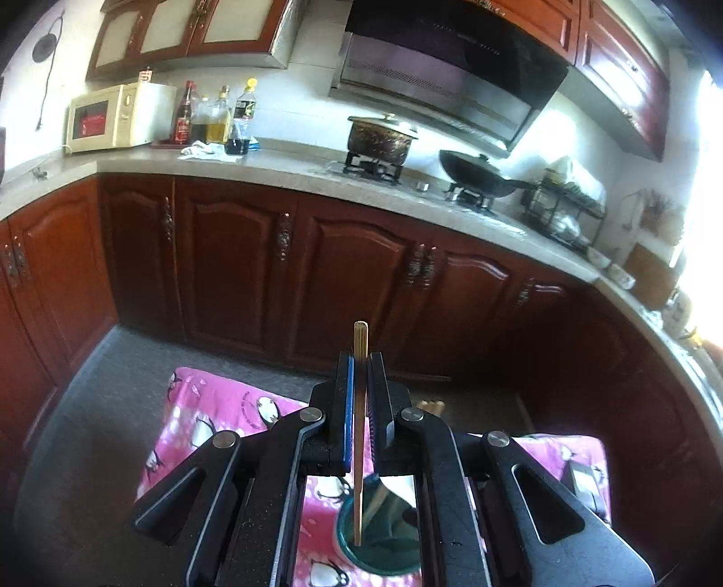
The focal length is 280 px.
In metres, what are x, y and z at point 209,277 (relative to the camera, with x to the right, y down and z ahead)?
(-0.496, -0.059, 0.840)

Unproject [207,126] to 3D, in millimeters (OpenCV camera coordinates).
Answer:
(-570, -643, 804)

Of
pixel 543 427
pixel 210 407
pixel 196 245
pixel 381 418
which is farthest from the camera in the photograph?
pixel 543 427

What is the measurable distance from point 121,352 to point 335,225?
3.507 ft

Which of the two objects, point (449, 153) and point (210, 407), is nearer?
point (210, 407)

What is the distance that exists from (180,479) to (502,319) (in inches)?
42.89

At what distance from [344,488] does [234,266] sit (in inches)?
28.32

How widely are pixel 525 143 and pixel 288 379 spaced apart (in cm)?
158.2

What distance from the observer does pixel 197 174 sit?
0.64 meters

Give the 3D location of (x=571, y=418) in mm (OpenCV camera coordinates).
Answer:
(900, 519, 828)

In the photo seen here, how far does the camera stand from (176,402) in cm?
33.7

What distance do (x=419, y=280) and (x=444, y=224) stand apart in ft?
0.65

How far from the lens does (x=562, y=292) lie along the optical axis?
90.5 cm

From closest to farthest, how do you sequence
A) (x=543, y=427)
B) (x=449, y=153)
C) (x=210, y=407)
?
1. (x=210, y=407)
2. (x=449, y=153)
3. (x=543, y=427)

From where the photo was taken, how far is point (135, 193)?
2.135 ft

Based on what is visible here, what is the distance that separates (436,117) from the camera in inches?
40.10

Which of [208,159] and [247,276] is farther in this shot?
[247,276]

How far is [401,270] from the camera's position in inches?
33.24

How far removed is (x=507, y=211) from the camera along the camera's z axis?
1293 millimetres

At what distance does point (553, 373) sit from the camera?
1.00 meters

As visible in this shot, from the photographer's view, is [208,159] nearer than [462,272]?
Yes

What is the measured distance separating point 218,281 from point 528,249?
1.03m

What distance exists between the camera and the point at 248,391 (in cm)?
37.1
